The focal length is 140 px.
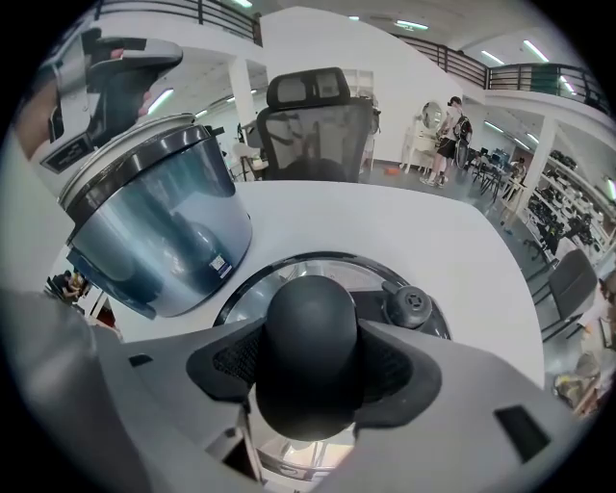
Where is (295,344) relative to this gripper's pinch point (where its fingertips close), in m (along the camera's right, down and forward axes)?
(-0.004, 0.009, -0.023)

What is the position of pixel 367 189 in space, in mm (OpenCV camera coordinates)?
(139, -151, 344)

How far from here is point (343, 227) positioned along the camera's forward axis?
254mm

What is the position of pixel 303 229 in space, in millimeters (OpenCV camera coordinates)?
(-16, -33, 258)

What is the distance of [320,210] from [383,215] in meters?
0.13

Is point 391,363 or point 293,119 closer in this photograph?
point 391,363

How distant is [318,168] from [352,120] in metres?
0.26

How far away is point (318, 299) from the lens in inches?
3.79

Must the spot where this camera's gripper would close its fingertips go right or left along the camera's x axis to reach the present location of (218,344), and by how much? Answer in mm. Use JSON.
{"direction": "left", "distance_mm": 42}

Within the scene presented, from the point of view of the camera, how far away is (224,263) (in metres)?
0.16

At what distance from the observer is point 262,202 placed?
1.121 ft

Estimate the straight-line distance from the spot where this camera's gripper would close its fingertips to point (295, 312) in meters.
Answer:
0.02

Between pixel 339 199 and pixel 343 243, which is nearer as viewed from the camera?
pixel 343 243

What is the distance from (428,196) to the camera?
1.010 feet

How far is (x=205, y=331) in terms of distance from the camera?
67mm

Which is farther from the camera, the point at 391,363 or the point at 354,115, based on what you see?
the point at 354,115

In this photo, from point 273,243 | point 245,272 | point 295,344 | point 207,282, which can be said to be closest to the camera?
point 295,344

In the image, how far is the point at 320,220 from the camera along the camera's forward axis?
10.75 inches

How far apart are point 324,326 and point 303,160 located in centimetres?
69.7

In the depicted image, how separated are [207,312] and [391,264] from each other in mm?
262

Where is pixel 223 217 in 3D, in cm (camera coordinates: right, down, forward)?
(-10.5, -3.7, 15.5)

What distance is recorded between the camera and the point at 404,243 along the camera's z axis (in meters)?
0.22

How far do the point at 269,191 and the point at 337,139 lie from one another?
411mm

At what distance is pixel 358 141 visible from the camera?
0.52m

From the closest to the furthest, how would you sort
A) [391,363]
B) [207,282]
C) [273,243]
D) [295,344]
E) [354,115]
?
[391,363] → [295,344] → [207,282] → [273,243] → [354,115]

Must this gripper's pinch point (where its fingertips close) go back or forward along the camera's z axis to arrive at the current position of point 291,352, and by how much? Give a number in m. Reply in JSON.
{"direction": "back", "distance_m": 0.025}

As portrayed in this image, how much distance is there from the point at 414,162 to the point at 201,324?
376.8 centimetres
